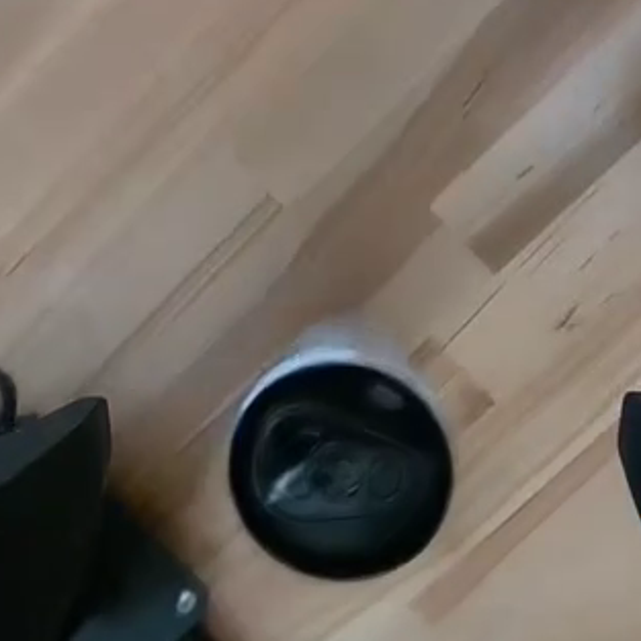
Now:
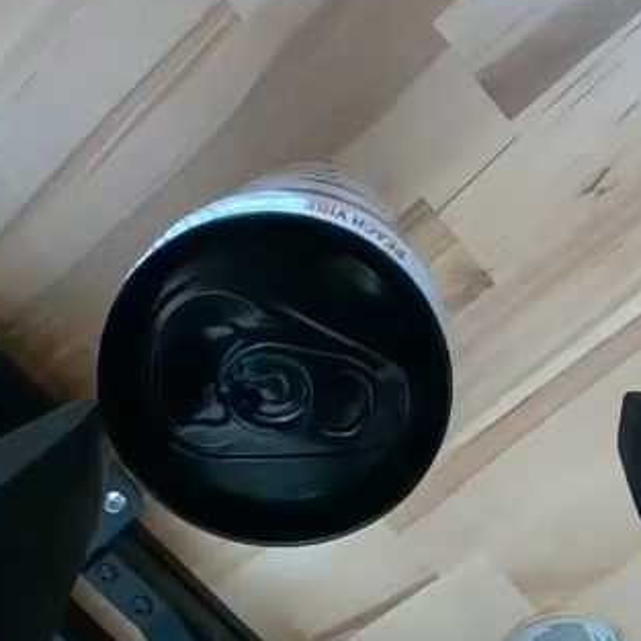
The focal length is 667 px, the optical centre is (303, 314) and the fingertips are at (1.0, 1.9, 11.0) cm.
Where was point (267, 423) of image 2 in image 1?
[337, 496]
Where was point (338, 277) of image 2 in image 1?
[375, 395]
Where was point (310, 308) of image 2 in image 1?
[359, 417]
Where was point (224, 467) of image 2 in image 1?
[310, 528]
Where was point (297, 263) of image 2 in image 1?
[350, 388]
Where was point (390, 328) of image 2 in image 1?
[410, 426]
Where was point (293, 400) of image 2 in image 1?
[353, 479]
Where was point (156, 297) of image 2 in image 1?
[263, 417]
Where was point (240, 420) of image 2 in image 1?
[319, 495]
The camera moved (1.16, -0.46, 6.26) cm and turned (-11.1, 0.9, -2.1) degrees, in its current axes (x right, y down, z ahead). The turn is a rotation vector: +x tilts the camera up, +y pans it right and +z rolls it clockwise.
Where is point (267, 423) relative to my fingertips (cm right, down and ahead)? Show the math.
Match in image 1: (337, 496)
Lens distortion: small
With the camera's turn undone = (337, 496) rotated by (11.1, -0.9, 2.1) degrees = (321, 363)
Disparity in y = 363 - 423 = -60 px
Pixels from centre = 363 - 314 = 49 px
Depth = (focal length * move down - pixels from centre * move ahead) / disparity = (667 * (-0.46) - 49 * 6.26) / (-60) = (-306.82 - 306.74) / (-60) = -613.56 / (-60) = 10.2 cm
Right of the camera = (x - centre x) * depth / focal length = (267 - 303) * 10.2 / 667 = -0.6 cm
Down from the camera = (y - centre y) * depth / focal length = (423 - 314) * 10.2 / 667 = 1.7 cm
From the fingertips = (right, down, depth) - fingertips = (-0.6, 1.7, 10.2) - (1.0, 1.9, 11.0) = (-1.6, -0.2, -0.8) cm
Between the fingers? yes
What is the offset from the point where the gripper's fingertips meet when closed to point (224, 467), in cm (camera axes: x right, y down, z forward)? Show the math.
Match in image 1: (310, 528)
Lens distortion: small
With the camera's turn undone = (310, 528) rotated by (11.1, -0.9, 2.1) degrees = (294, 392)
Disparity in y = 392 - 467 = -75 px
Pixels from centre = 392 - 314 = 78 px
Depth = (focal length * move down - pixels from centre * move ahead) / disparity = (667 * (-0.46) - 78 * 6.26) / (-75) = (-306.82 - 488.28) / (-75) = -795.1 / (-75) = 10.6 cm
Right of the camera = (x - centre x) * depth / focal length = (224 - 303) * 10.6 / 667 = -1.3 cm
Down from the camera = (y - centre y) * depth / focal length = (467 - 314) * 10.6 / 667 = 2.4 cm
From the fingertips = (right, down, depth) - fingertips = (-1.3, 2.4, 10.6) - (1.0, 1.9, 11.0) = (-2.3, 0.5, -0.4) cm
Between the fingers? maybe
